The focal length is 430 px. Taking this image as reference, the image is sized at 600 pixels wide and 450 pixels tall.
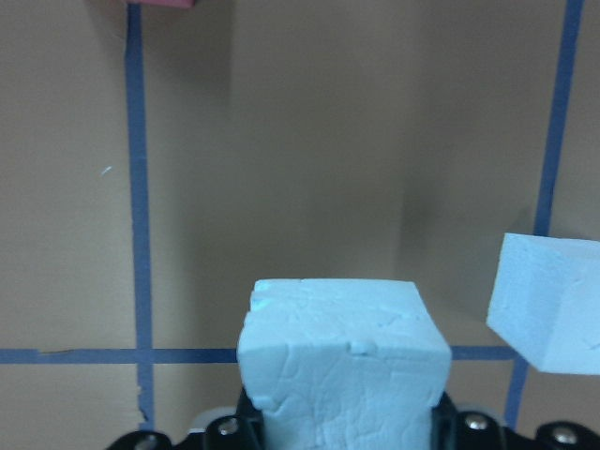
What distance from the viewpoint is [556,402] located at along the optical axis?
29.0cm

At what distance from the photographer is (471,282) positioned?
27.1 cm

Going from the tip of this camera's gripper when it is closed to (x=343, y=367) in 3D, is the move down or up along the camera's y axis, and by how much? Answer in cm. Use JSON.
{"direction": "up", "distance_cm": 1.9}

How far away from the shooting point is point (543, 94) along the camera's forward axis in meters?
0.252

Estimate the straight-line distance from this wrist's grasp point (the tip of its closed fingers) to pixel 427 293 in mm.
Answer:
130

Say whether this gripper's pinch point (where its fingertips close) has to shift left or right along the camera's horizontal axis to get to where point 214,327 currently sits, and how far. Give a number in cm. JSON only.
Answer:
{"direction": "left", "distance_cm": 6.7}

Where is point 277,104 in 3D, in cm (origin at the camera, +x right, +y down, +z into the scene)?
(-1.4, -6.9, 24.6)

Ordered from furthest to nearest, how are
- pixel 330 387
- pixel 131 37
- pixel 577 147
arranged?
pixel 577 147
pixel 131 37
pixel 330 387

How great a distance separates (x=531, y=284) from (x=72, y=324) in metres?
0.266

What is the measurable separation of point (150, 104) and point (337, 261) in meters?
0.140

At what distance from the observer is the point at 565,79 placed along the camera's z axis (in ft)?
0.823

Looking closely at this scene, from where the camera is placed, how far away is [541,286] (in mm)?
229

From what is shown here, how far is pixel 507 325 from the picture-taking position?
0.253 meters

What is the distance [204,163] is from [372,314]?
153mm

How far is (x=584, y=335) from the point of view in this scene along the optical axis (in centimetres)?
21.6

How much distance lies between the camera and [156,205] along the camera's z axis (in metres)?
0.253

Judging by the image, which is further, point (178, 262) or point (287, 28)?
point (178, 262)

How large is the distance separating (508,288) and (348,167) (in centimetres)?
11.9

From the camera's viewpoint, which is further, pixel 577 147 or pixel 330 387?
pixel 577 147

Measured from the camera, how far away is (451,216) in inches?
10.34

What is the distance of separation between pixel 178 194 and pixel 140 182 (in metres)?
0.023

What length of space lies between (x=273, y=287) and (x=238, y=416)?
48mm

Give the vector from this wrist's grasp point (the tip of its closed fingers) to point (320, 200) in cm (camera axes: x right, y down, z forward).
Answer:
(-0.2, -7.3, 9.7)

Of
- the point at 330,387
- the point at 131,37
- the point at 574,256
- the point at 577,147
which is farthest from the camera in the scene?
the point at 577,147

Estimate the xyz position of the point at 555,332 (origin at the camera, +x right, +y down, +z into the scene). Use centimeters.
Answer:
(12.6, 5.3, 21.6)

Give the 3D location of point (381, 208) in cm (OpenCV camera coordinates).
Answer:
(4.7, -1.1, 26.0)

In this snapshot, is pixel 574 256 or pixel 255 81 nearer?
pixel 574 256
